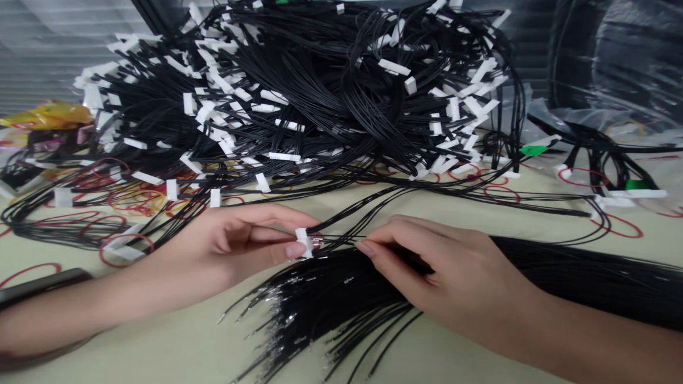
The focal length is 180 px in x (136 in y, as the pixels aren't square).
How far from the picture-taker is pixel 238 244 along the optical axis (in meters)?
0.143

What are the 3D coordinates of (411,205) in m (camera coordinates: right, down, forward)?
(0.075, 0.019, 0.202)

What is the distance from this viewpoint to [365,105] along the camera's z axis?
18.2 centimetres

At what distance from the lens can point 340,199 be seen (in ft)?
0.679

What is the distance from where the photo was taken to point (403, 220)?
12.1 centimetres

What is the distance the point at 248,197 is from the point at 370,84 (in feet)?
0.747

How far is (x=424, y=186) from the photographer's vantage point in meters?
0.209

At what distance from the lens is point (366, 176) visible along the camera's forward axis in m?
0.219

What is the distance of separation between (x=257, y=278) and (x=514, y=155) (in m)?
0.331

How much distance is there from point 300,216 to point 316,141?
0.125 meters

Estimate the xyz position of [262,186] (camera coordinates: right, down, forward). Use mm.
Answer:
(-84, -8, 192)

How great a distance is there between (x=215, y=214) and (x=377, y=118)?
7.01 inches

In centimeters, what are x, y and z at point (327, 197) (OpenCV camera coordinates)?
(-1.6, 0.9, 20.9)

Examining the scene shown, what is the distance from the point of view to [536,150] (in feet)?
0.724

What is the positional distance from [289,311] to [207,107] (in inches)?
9.54

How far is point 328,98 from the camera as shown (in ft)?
0.665

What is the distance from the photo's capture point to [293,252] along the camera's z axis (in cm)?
13.0
